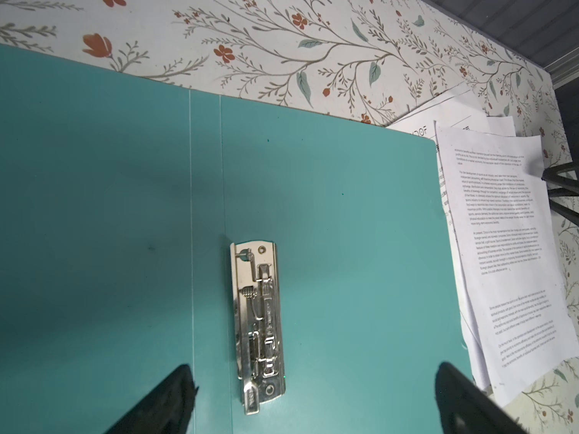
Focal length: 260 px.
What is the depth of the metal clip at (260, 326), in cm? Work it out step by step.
Real size ≈ 3.1 cm
Edge pixels: (235, 328), (281, 325)
Size in the image = sqrt((281 - 235)^2 + (328 - 325)^2) = 46 px
Depth = focal length * real size / size in the image = 260 * 3.1 / 46 = 17.5 cm
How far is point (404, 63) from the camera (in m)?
0.310
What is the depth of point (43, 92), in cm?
14.7
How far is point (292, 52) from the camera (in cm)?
23.6
